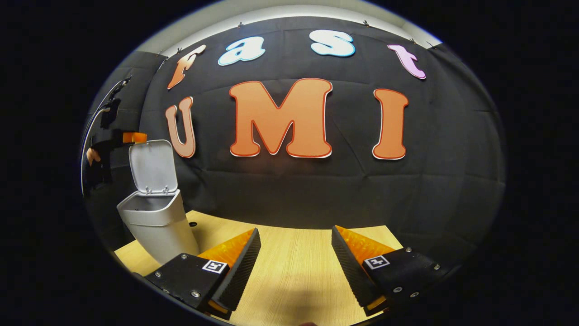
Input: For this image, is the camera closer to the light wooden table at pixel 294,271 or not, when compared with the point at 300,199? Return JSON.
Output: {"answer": true}
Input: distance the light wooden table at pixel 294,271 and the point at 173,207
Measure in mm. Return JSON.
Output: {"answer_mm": 413}
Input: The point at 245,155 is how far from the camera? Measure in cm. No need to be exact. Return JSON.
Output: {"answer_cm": 49}
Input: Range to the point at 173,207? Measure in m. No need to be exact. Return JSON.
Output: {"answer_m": 0.27}
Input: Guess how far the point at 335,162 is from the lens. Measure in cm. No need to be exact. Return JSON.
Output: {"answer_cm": 46}
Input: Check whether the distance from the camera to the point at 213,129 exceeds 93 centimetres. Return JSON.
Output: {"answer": false}
